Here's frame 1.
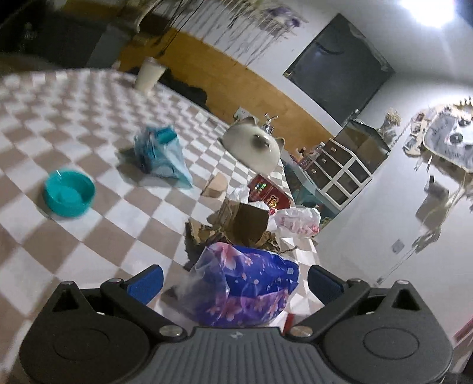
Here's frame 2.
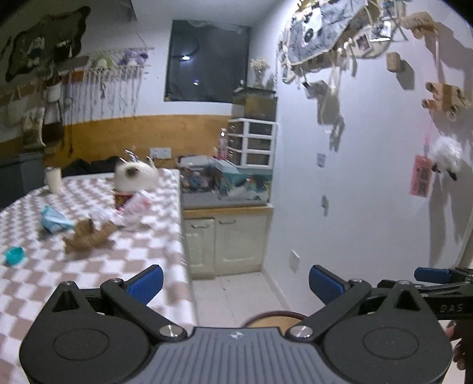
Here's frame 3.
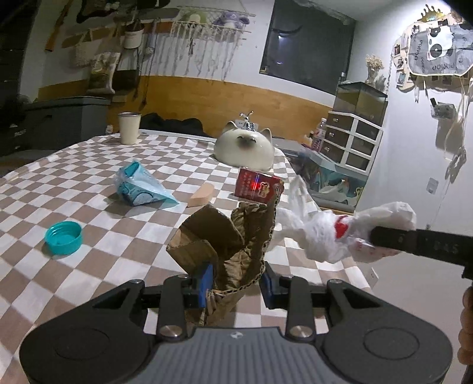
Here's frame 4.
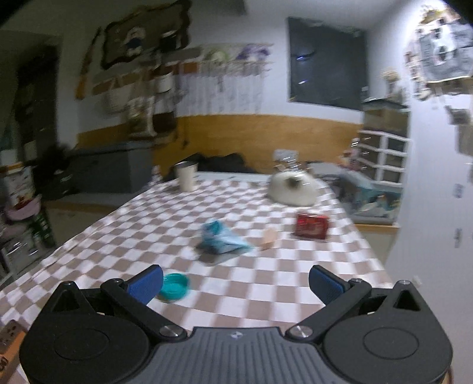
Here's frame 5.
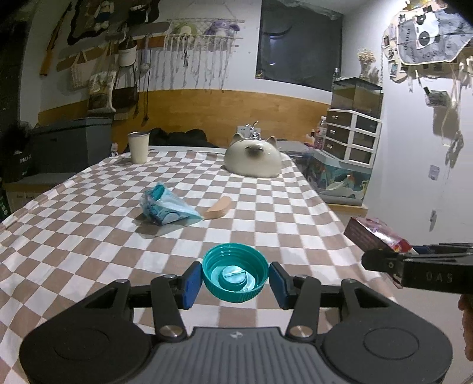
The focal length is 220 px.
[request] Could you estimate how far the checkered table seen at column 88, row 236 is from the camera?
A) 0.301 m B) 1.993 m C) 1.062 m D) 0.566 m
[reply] A
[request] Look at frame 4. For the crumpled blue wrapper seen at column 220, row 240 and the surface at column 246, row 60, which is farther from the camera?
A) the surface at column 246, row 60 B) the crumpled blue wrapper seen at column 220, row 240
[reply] A
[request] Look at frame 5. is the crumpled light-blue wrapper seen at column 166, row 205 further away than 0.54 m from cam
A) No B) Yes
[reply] A
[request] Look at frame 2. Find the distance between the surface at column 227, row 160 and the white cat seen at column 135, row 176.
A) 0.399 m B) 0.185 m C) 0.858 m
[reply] C
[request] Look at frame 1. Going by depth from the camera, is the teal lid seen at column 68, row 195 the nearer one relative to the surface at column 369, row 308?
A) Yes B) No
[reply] B
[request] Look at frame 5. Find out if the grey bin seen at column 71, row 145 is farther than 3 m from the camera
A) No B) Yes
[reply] A
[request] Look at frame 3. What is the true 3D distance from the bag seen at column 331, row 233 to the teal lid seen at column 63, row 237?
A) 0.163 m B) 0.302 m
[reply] B
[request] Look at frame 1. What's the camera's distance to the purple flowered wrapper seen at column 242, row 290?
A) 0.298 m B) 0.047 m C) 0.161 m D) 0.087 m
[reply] C
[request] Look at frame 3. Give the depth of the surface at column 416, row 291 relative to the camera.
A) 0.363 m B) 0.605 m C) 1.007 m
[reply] B
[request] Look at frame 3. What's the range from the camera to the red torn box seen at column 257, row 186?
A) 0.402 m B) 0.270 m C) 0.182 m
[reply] A
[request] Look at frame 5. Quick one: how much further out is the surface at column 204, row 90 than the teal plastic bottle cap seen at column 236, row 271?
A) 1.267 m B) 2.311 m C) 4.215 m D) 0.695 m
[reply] A
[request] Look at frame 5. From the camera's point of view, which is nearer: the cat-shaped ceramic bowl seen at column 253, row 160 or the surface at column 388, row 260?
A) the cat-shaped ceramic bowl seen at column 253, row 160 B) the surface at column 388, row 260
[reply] B
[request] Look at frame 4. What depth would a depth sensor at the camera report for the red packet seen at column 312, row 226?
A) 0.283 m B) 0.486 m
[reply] B
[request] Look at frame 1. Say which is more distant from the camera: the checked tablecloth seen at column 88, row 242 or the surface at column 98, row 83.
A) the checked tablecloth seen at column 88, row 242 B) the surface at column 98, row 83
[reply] B
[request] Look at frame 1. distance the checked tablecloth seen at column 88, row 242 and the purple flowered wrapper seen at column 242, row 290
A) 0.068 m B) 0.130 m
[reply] B
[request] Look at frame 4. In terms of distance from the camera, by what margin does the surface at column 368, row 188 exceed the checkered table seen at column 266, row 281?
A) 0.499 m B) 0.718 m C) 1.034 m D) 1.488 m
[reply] B
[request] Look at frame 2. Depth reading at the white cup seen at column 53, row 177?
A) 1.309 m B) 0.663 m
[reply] B
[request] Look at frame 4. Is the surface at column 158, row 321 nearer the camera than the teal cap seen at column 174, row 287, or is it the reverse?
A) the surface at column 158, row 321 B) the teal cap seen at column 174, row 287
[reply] A
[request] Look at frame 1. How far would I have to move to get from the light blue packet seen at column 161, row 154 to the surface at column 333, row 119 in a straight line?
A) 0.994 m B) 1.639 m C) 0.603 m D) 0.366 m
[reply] B
